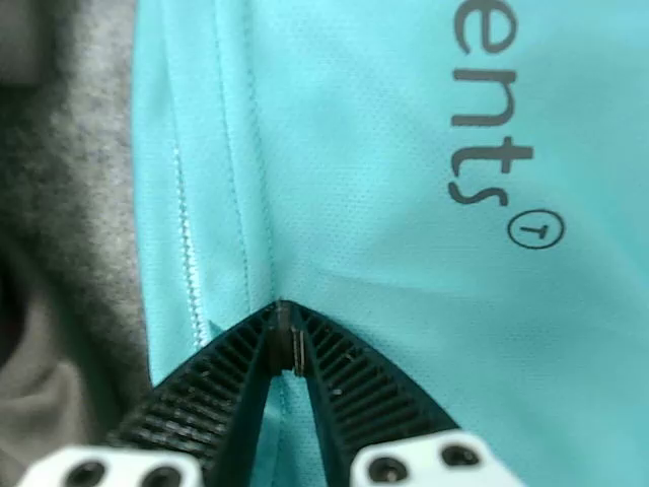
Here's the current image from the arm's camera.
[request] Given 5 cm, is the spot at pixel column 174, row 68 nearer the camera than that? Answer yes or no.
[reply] No.
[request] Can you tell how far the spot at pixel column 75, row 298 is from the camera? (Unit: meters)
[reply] 0.119 m.
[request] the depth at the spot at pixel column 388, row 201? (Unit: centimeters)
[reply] Its depth is about 10.8 cm.
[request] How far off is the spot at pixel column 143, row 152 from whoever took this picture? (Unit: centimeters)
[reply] It's about 10.6 cm away.
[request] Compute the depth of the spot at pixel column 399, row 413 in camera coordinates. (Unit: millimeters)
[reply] It's roughly 84 mm from the lens.
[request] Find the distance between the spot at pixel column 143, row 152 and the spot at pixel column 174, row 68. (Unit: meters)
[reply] Approximately 0.020 m.
